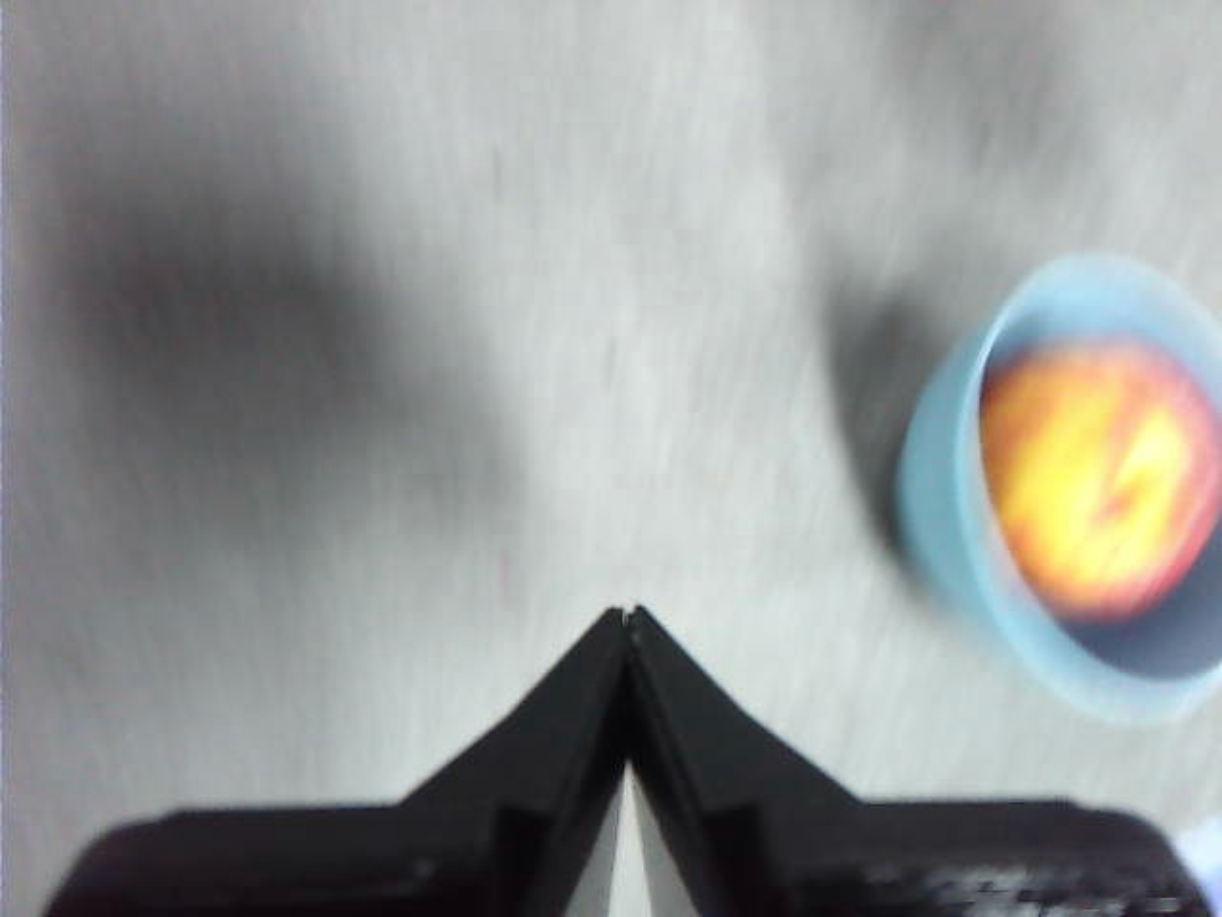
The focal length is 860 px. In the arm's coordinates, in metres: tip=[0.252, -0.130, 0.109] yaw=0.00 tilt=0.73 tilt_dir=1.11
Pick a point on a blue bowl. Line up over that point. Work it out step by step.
Blue bowl: pixel (942, 480)
Where the gripper would land: (481, 665)
Error right in the picture ≈ 0.111 m
Error up in the picture ≈ 0.048 m
Picture right, in the arm's axes = (cos(yaw), sin(yaw)) = (cos(0.00), sin(0.00)) = (1.000, 0.000)
Picture up, in the arm's axes = (-sin(yaw), cos(yaw)) = (0.000, 1.000)
Move = error right × picture right + error up × picture up = 0.111 × (1.000, 0.000) + 0.048 × (0.000, 1.000) = (0.111, 0.048) m
Target = tip + move = (0.252, -0.130) + (0.111, 0.048) = (0.363, -0.082) m
Distance to move = √(0.111² + 0.048²) = 0.121 m
Lined up before the move (within 0.02 m)? 0.121 ≥ 0.02, so no
